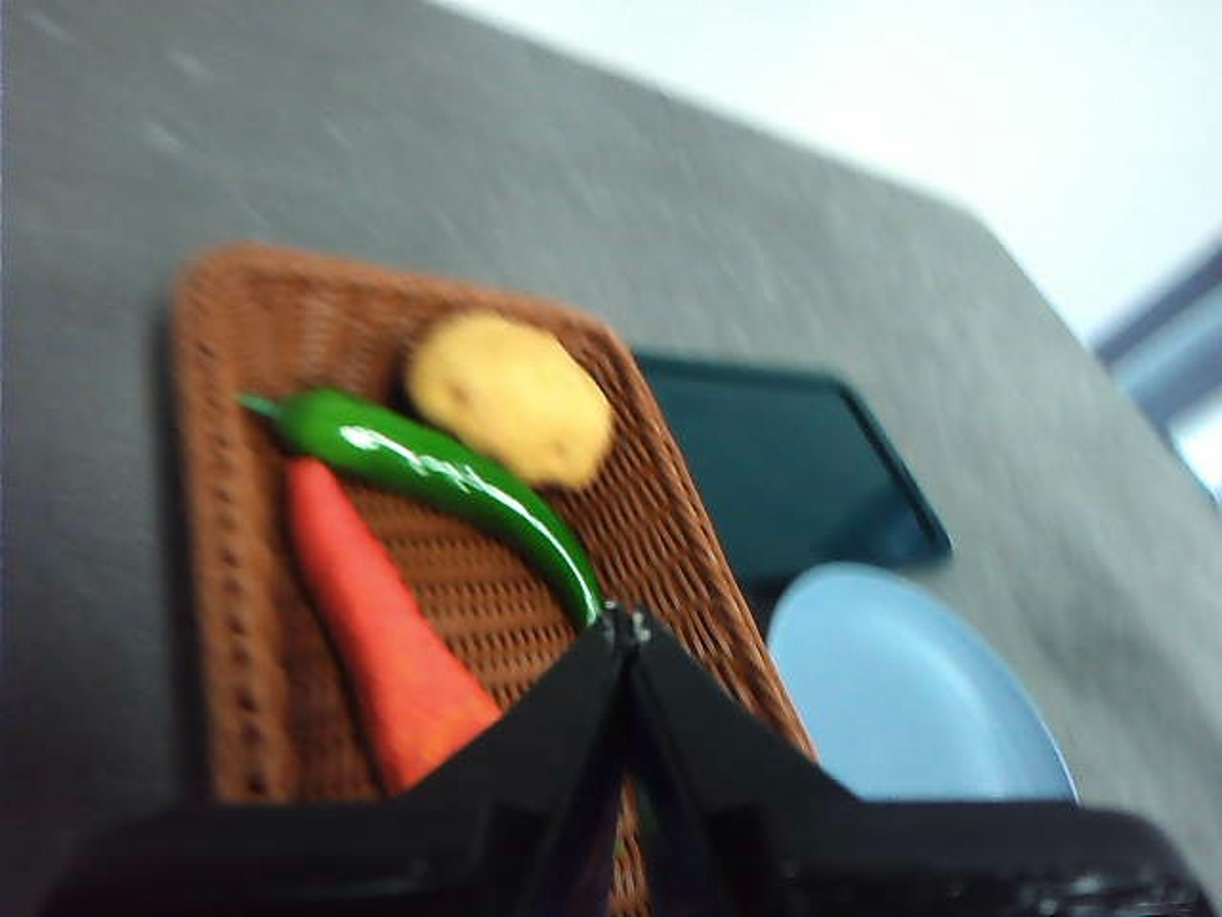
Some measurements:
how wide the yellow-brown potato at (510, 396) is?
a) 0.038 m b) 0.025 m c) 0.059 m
c
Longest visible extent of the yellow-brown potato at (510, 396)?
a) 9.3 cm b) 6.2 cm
a
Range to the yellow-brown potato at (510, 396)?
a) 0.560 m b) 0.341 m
b
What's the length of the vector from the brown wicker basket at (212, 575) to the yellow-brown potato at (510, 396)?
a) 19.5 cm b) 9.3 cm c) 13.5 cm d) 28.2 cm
c
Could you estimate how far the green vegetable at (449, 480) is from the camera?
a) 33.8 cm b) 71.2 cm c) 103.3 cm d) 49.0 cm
a
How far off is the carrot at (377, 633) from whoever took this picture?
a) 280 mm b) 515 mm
a
